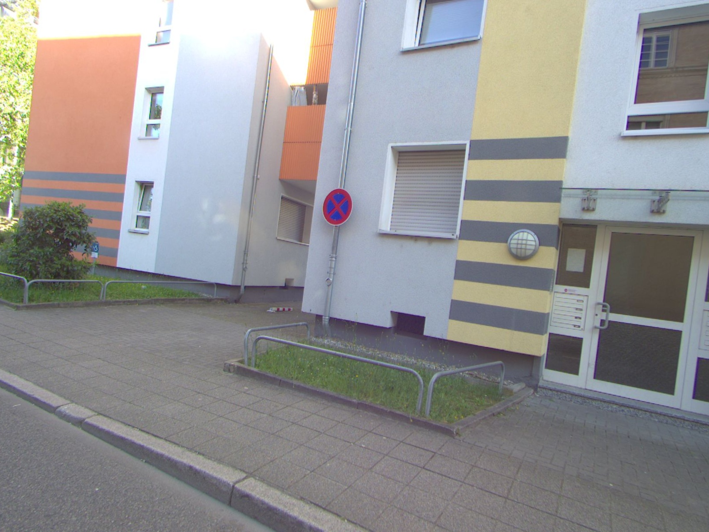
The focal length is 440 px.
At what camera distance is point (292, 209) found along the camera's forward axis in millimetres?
14716

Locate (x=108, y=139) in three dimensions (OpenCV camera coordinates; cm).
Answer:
(-797, -393, 1401)

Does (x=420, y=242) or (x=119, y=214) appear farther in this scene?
(x=119, y=214)

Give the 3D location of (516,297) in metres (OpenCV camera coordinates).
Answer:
(2.19, 0.41, 5.97)

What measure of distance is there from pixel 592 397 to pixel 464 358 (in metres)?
1.64

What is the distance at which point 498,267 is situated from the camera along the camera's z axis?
607 centimetres

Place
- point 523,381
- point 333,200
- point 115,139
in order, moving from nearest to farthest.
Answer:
point 523,381 → point 333,200 → point 115,139

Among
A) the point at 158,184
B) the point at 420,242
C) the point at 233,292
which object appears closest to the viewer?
the point at 420,242

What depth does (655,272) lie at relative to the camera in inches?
287

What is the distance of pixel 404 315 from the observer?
697 cm

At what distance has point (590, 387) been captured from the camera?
5872 millimetres

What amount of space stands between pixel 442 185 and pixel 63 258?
7967mm

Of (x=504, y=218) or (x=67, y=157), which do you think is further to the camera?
(x=67, y=157)

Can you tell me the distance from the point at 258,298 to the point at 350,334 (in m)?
6.56

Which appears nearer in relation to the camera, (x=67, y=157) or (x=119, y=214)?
(x=119, y=214)

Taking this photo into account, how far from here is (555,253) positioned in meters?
5.76

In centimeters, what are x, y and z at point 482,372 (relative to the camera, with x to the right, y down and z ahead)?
(178, 143, 610)

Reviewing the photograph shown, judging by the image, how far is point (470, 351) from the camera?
6.32 meters

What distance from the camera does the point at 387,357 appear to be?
6707 millimetres

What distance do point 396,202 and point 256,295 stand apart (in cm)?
718

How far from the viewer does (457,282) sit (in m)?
6.33

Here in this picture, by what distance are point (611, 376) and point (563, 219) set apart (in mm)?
2047

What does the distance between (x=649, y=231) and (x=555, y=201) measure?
3.94 ft
